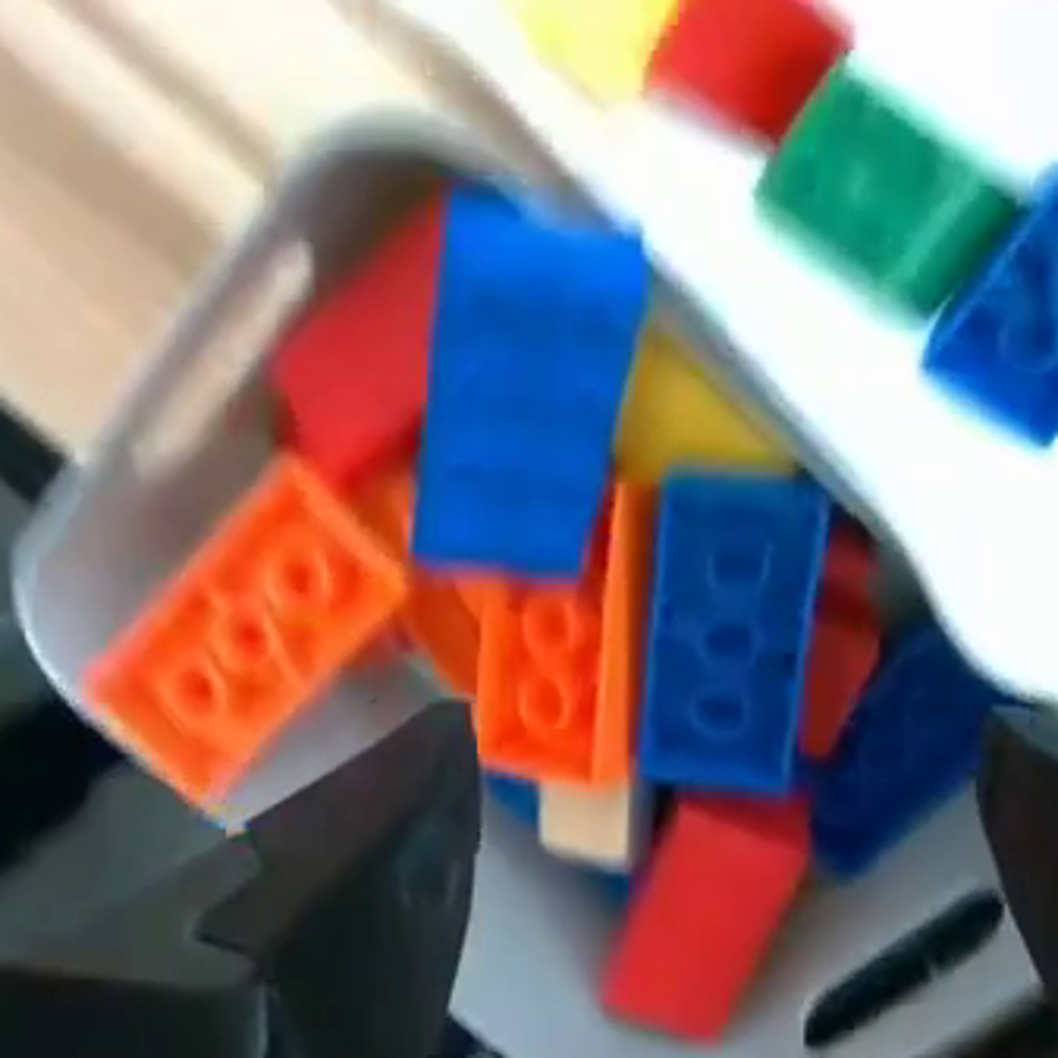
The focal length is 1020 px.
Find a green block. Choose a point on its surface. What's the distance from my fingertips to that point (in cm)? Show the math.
Where the fingertips would meet: pixel (748, 747), depth ≈ 10.9 cm
Green block: pixel (880, 177), depth ≈ 20.4 cm
Forward = object depth - fingertip depth = 20.4 - 10.9 = 9.5 cm
Right of the fingertips ≈ 3.6 cm
Down from the fingertips ≈ -9.8 cm
Distance = √(forward² + right² + down²) = √(9.5² + 3.6² + (-9.8)²) = 14.1 cm
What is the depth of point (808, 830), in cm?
23.1
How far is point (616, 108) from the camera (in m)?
0.214
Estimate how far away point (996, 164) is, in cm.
21.5
